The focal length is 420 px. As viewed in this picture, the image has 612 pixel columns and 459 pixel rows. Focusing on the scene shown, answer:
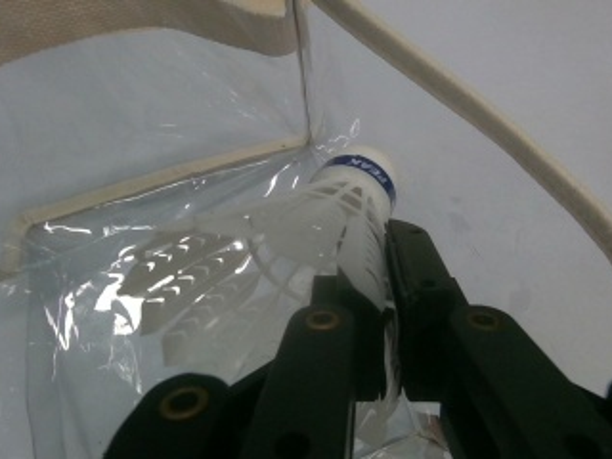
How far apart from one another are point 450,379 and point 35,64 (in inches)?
13.86

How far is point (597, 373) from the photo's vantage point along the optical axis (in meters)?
0.335

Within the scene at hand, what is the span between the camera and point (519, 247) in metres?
0.348

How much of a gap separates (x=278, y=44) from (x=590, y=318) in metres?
0.350

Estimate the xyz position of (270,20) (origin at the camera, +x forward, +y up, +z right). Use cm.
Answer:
(16.2, 8.1, -1.3)

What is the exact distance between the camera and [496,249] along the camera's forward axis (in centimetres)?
34.3

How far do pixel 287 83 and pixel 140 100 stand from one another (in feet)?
0.369

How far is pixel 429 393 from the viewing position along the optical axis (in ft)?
0.261

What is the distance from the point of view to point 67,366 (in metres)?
0.273

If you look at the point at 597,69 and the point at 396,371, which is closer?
the point at 396,371

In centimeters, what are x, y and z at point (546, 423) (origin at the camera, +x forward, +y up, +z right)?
(4.8, -2.3, 2.9)

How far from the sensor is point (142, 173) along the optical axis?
0.992 feet

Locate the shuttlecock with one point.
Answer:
[354, 205]

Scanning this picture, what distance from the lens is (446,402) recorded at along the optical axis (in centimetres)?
7.2

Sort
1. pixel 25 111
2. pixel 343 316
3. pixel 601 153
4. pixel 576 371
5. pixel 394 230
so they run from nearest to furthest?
pixel 343 316 < pixel 394 230 < pixel 25 111 < pixel 576 371 < pixel 601 153

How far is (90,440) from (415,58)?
0.287 metres

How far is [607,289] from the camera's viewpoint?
0.355 m

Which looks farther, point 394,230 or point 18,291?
point 18,291
